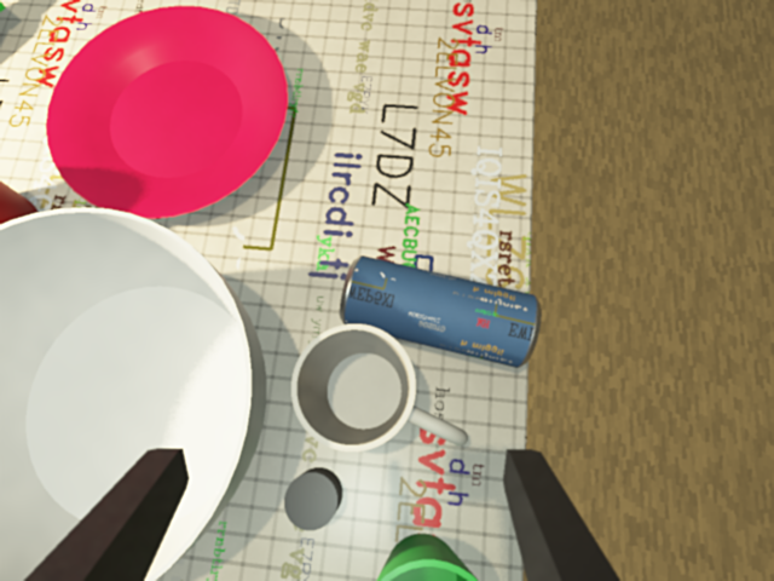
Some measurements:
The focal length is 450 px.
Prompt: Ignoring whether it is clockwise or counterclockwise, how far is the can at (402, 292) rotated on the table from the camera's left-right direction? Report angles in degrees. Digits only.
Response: 14

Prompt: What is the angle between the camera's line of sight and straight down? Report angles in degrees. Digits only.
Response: 14

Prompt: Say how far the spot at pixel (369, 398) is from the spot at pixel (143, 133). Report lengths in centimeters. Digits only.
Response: 30.1

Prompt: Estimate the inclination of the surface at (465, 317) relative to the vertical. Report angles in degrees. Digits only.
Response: 76

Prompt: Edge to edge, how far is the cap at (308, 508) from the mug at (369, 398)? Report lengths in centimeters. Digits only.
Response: 2.7

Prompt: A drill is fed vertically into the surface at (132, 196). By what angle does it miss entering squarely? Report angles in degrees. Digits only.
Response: 23

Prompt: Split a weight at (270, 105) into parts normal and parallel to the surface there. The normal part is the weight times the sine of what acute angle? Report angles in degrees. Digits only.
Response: 67

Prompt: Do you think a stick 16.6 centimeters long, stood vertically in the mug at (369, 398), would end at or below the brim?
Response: no

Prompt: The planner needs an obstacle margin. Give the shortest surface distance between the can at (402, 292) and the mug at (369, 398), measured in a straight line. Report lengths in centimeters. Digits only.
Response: 0.7

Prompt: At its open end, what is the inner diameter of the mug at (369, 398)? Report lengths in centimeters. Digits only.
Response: 6.6

